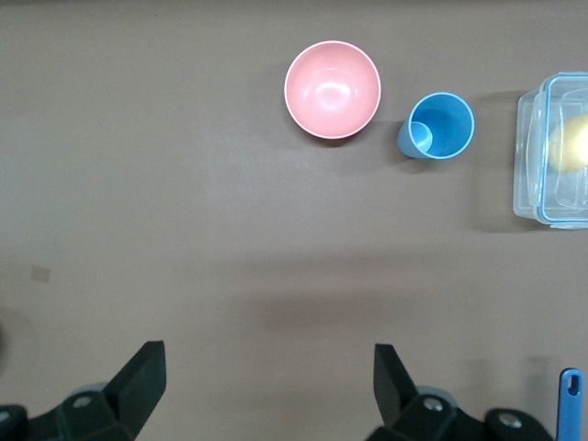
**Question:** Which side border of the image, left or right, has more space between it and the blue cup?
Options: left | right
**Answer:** left

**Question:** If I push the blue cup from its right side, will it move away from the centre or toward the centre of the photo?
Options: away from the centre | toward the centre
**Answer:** toward the centre

